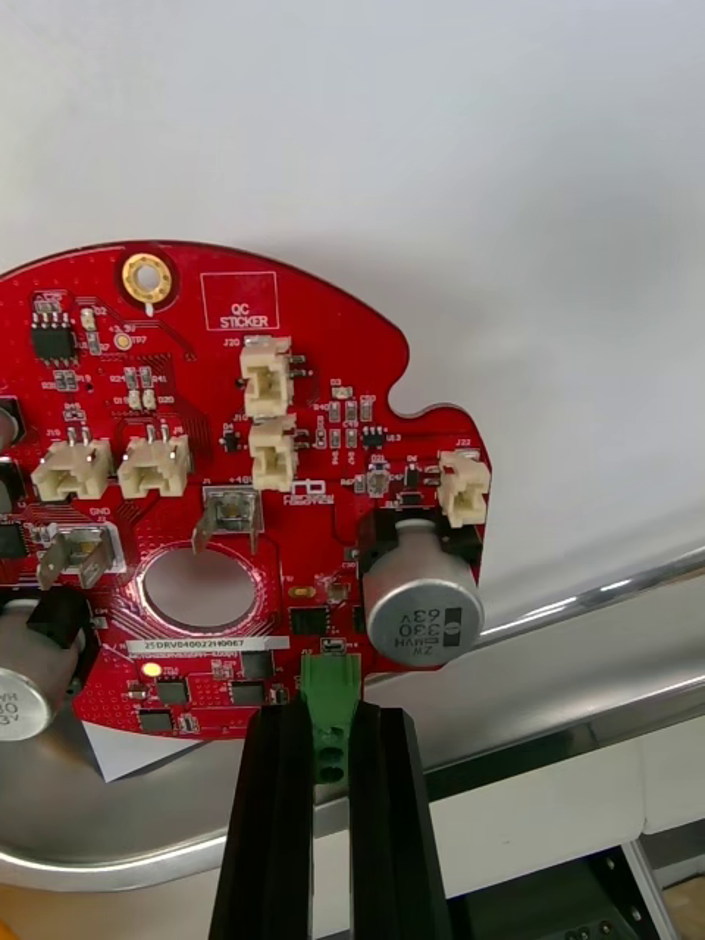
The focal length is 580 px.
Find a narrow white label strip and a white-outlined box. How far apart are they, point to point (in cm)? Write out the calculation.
Narrow white label strip: pixel (206, 645), depth: about 11.2 cm
White-outlined box: pixel (241, 301), depth: about 8.6 cm
Difference in the image plane: about 6.1 cm
Depth difference = 11.2 - 8.6 = 2.6 cm
Straight-line distance = sqrt(difference in the image plane^2 + depth difference^2) = sqrt(6.1^2 + 2.6^2) = 6.6 cm
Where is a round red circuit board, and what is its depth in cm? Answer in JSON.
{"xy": [221, 485], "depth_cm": 9.8}
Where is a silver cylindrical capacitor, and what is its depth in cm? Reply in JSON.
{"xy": [425, 604], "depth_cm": 9.0}
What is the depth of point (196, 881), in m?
0.17
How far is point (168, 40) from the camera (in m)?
0.09
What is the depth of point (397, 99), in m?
0.09
